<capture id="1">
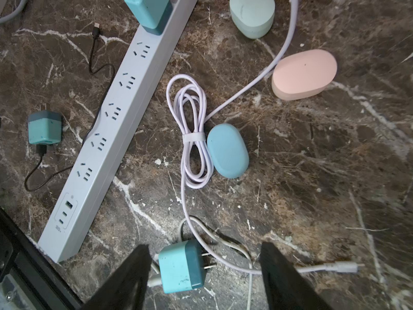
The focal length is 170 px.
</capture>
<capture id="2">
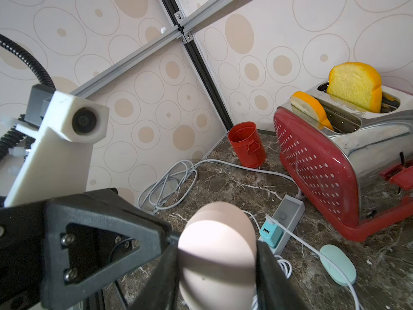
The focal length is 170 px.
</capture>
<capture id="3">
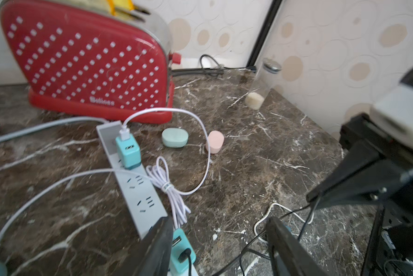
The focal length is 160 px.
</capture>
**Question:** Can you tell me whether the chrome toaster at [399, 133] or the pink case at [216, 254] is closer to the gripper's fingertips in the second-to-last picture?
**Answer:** The pink case

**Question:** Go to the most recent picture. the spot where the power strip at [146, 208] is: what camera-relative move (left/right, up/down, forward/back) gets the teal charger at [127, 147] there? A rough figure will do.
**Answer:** Right by 1 inch, down by 3 inches, back by 0 inches

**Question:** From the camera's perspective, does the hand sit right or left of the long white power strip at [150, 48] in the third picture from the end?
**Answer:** Right

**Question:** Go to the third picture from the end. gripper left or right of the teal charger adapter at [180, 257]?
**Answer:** Right

